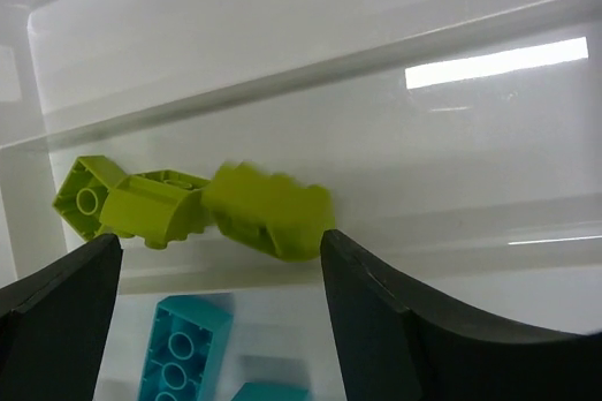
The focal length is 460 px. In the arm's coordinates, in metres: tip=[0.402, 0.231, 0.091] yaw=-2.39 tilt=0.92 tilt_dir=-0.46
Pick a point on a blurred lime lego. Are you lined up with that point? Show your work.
Blurred lime lego: pixel (268, 209)
Spot straight below the gripper: (254, 230)
Gap right in the picture: about 0.005 m
Gap up in the picture: about 0.009 m
Picture right, in the arm's axes = (cos(yaw), sin(yaw)) = (cos(-2.39), sin(-2.39)) = (-0.731, -0.683)
Picture up, in the arm's axes = (-sin(yaw), cos(yaw)) = (0.683, -0.731)
Move = gap right * picture right + gap up * picture up = 0.005 * (-0.731, -0.683) + 0.009 * (0.683, -0.731) = (0.002, -0.010) m
Goal = tip + move = (0.402, 0.231) + (0.002, -0.010) = (0.404, 0.221) m
Length of the move = sqrt(0.002^2 + (-0.010)^2) = 0.010 m
Lined up (within 0.02 m)? 0.010 < 0.02, so yes
